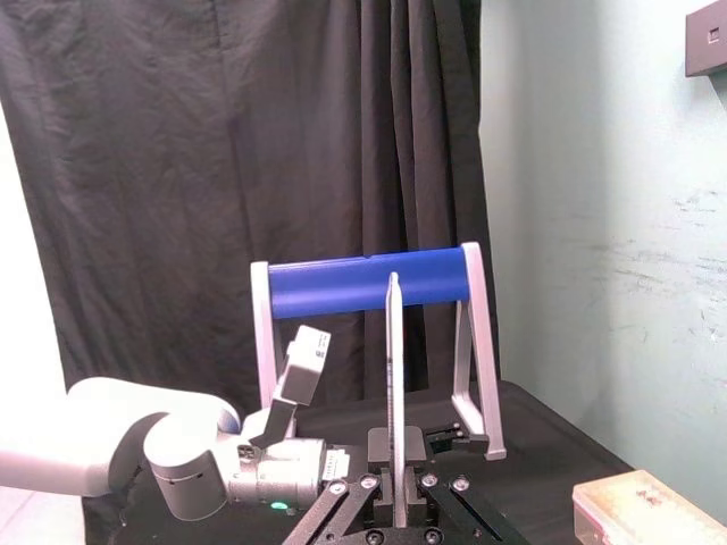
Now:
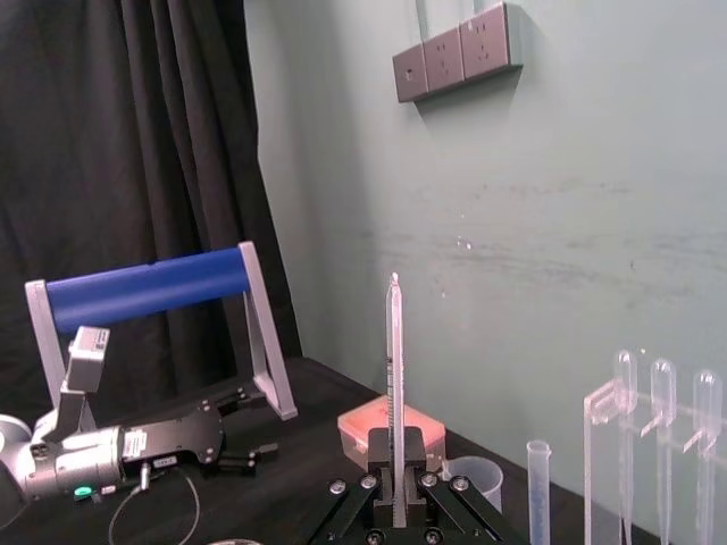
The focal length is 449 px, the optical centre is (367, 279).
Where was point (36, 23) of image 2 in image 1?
[288, 24]
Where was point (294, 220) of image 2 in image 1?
[504, 223]
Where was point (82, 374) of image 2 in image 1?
[298, 383]
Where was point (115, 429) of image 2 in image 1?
[318, 444]
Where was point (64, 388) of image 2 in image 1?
[277, 394]
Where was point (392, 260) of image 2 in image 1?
[633, 282]
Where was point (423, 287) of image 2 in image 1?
[677, 322]
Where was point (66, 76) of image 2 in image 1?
[304, 71]
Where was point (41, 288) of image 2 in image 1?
[264, 270]
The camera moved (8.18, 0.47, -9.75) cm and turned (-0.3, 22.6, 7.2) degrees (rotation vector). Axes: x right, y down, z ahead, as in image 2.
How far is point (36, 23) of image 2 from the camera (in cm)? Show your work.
In image 1: (288, 24)
Lens distortion: small
With the camera's turn undone = (288, 24) rotated by (0.3, -22.6, -7.2) degrees = (39, -1)
Disparity in y = -1 − 23 = -24 px
Pixels from centre = -1 − 279 = -280 px
Depth = (focal length × move down − pixels from centre × move ahead) / disparity = (449 × 0.47 − (-280) × (-9.75)) / (-24) = (211.03 − 2730) / (-24) = -2518.97 / (-24) = 105.0 cm
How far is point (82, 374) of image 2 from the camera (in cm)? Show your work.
In image 1: (298, 383)
Lens distortion: small
With the camera's turn undone = (298, 383) rotated by (0.3, -22.6, -7.2) degrees = (111, 417)
Disparity in y = 417 − 374 = 43 px
Pixels from centre = 417 − 279 = 138 px
Depth = (focal length × move down − pixels from centre × move ahead) / disparity = (449 × 0.47 − 138 × (-9.75)) / 43 = (211.03 − (-1345.5)) / 43 = 1556.53 / 43 = 36.2 cm
